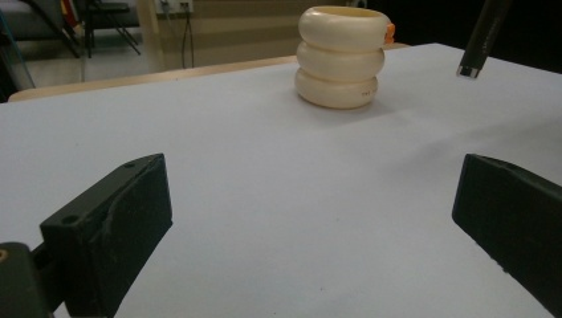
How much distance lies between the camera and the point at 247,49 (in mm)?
1630

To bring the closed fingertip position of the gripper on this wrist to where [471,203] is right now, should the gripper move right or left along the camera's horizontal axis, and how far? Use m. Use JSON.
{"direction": "right", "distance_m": 0.048}

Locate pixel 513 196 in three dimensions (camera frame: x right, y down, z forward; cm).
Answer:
(6.1, 1.0, 7.4)

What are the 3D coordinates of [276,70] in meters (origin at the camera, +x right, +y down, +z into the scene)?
(-0.007, -0.137, 0.446)

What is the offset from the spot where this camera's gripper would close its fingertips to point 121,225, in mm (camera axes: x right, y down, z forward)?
(-47, 13, -45)

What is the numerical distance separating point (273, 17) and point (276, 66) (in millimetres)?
1315

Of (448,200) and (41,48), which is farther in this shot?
(41,48)

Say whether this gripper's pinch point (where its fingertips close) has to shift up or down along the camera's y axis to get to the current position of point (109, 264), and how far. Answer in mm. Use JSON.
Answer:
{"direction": "down", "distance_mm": 21}

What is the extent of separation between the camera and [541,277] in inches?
2.71

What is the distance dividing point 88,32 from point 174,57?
6.684 ft

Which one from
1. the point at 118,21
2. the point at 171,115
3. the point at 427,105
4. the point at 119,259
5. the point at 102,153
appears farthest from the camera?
the point at 118,21

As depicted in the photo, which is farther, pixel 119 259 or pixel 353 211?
pixel 353 211

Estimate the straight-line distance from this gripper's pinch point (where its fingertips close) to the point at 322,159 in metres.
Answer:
0.145

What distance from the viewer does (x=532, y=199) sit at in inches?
2.76

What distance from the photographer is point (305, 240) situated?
0.180m

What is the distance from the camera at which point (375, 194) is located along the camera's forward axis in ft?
0.720

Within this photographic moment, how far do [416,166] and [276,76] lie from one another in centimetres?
25.1

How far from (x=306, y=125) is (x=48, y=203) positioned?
0.226 meters

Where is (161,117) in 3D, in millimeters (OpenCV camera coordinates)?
(-127, -45, 303)

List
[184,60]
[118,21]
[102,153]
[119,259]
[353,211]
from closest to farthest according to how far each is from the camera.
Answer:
[119,259]
[353,211]
[102,153]
[184,60]
[118,21]

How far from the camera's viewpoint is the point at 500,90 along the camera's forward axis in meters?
0.423

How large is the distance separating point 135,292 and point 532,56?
0.941 meters

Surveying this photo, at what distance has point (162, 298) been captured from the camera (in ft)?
0.475

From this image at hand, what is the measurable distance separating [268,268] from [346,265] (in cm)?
4.5

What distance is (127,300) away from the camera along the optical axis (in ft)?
0.470

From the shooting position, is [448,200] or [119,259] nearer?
[119,259]

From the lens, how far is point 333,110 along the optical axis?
33.8cm
